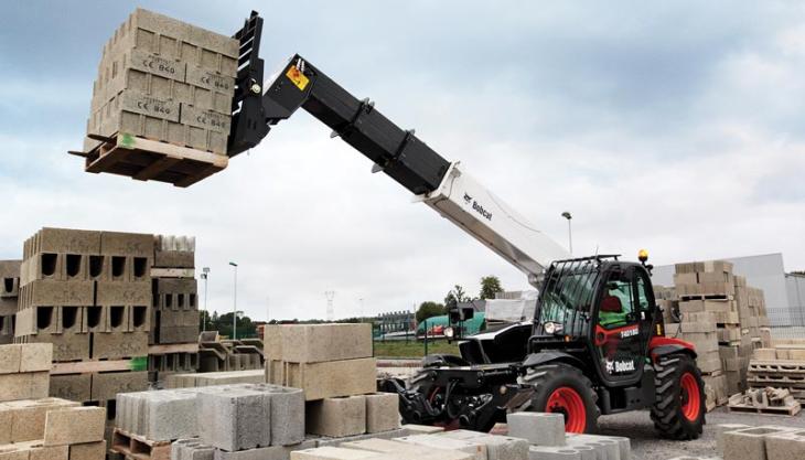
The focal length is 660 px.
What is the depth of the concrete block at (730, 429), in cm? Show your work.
Endpoints: (719, 453), (748, 424)
True span ≈ 36.5 cm
Span in pixels = sqrt((748 - 719)^2 + (453 - 424)^2) = 41 px
Distance = focal length * true span / span in pixels = 660 * 36.5 / 41 = 587.6 cm
